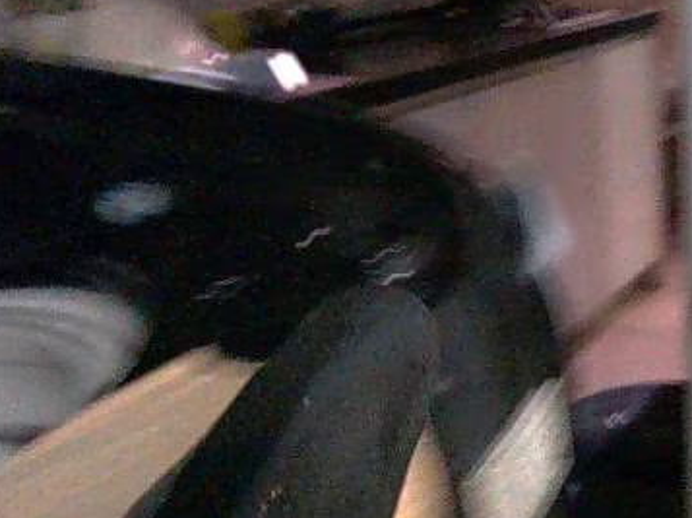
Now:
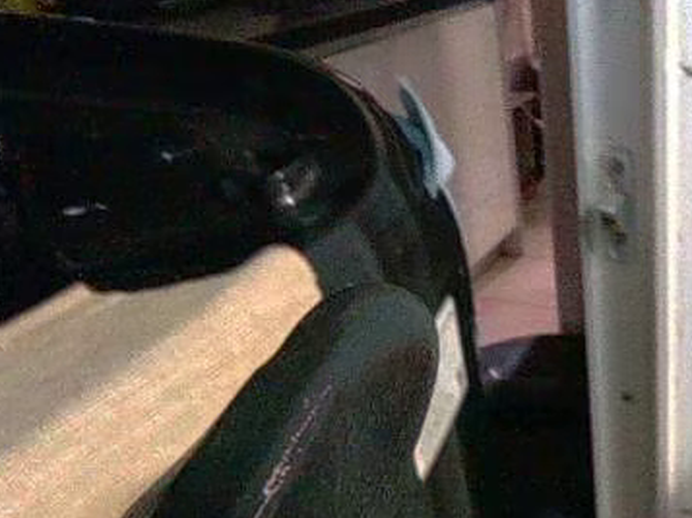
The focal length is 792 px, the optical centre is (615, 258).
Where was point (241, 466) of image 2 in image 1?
on the gripper
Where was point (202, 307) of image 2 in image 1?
hidden
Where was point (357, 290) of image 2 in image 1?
on the gripper
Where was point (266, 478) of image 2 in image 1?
on the gripper
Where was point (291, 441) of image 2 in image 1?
on the gripper
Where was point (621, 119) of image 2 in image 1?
out of view
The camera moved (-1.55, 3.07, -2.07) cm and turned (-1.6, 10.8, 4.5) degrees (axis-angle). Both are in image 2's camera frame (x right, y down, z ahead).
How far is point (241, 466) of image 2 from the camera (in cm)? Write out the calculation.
Same point in image 1: it moves with the camera, so can't triangulate
Estimated depth ≈ 6.3 cm
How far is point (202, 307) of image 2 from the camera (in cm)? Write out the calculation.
Same point in image 1: hidden, so can't triangulate
Estimated depth ≈ 23.0 cm
